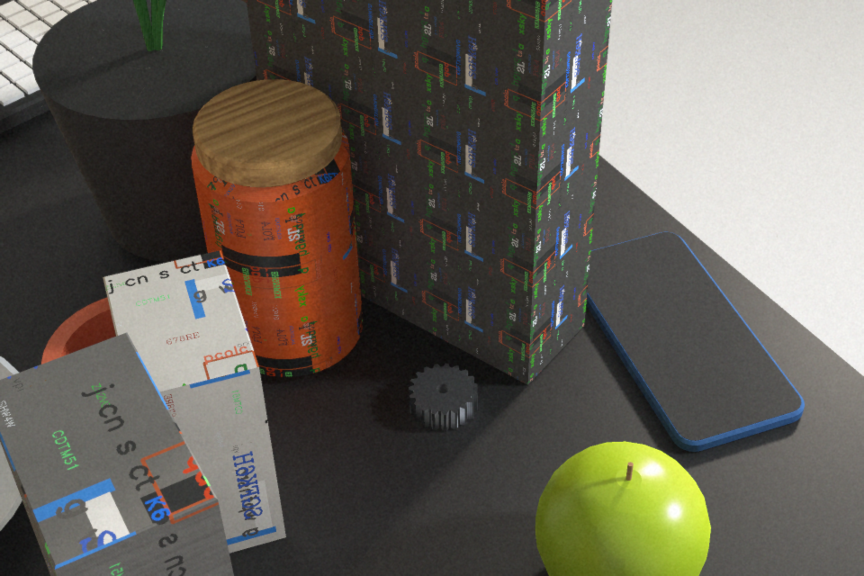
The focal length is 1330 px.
Question: Tell me if the box @ column 206, row 382 is farther away than the phone @ column 687, row 344.
[a] Yes
[b] No
Answer: b

Question: what depth is the jar @ column 282, row 220 at
[a] 0.656m
[b] 0.371m
[c] 0.210m
Answer: a

Question: Find the depth of the gear @ column 443, row 397.
[a] 0.711m
[b] 0.391m
Answer: a

Question: Which one is more distant from the lens: the spot at column 631, row 61 or the spot at column 200, row 399?
[a] the spot at column 631, row 61
[b] the spot at column 200, row 399
Answer: a

Question: Distance of the spot at column 304, row 101 from the lens?
[a] 0.673m
[b] 1.189m
Answer: a

Question: Find the real distance, not the image one, between the box @ column 206, row 382 and the spot at column 304, row 101.
[a] 0.431m
[b] 0.272m
[c] 0.172m
[d] 0.683m
Answer: c

